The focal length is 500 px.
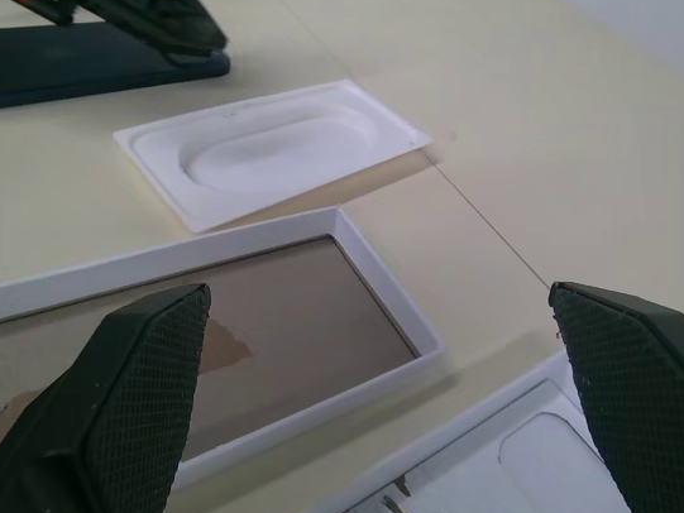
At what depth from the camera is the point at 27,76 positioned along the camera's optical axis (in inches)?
11.76

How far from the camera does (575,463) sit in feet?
0.62

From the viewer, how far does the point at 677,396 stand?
0.07m

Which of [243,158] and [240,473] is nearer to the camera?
[240,473]

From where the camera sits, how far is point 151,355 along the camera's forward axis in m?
0.07

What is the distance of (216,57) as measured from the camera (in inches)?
13.83

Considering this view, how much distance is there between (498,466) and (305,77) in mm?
295

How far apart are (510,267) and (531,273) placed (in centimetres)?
1.2

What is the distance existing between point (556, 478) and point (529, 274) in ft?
0.36

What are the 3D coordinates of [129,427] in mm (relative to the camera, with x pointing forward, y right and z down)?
(66, -28, 23)

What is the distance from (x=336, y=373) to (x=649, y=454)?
5.57 inches

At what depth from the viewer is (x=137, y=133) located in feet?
0.94

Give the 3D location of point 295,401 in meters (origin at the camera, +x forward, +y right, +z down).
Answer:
(0.192, -0.018, 0.056)

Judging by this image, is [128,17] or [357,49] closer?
[128,17]

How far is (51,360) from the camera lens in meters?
0.19

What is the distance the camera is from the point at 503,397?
0.663 ft

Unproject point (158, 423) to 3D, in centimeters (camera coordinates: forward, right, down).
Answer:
(7.4, -2.8, 2.5)

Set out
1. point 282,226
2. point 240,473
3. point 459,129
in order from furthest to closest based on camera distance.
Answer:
point 459,129, point 282,226, point 240,473

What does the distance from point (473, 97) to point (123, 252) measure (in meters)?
0.29

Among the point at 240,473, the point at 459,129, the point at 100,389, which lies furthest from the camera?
the point at 459,129

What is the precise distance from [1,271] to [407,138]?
24.3 cm

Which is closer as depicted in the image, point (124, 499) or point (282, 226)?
point (124, 499)

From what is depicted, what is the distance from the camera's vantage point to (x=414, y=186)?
0.30 meters
